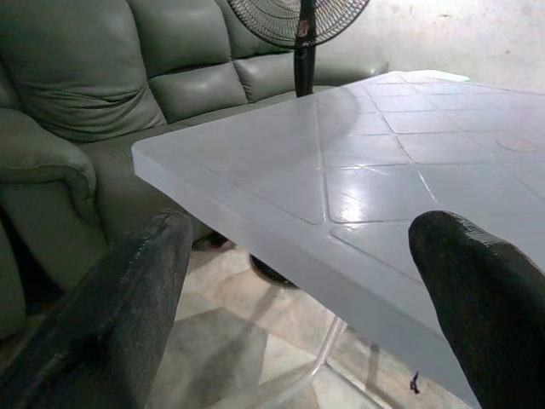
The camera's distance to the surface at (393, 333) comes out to twenty-two centimetres.
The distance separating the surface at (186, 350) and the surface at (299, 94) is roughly eighty-two centimetres.
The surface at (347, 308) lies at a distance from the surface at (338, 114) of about forty-three centimetres.
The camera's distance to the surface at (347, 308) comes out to twenty-four centimetres.
